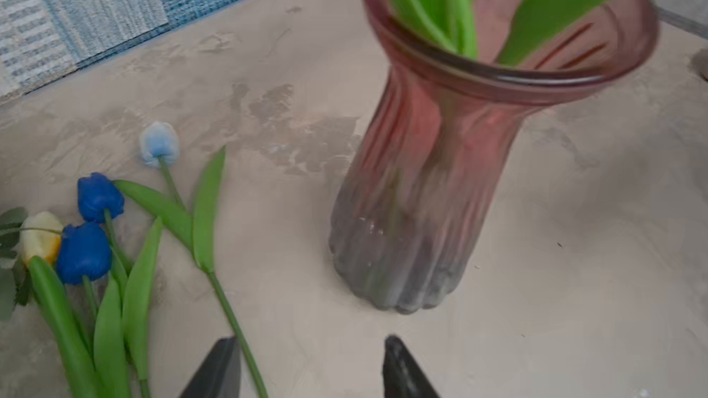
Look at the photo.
Operator: Which direction, right or left, would you tug the blue tulip seen at (84, 255) to get it farther from the middle of the image?
A) left
B) right
Robot: A
Operator: Does a rightward nudge carry the yellow tulip seen at (41, 244) toward the centre or away from the centre of the image?
A) away from the centre
B) toward the centre
Robot: B
Operator: Would it be wrong to say the gripper is to the right of the yellow tulip seen at (41, 244) in the wrist camera image?
A) yes
B) no
Robot: B
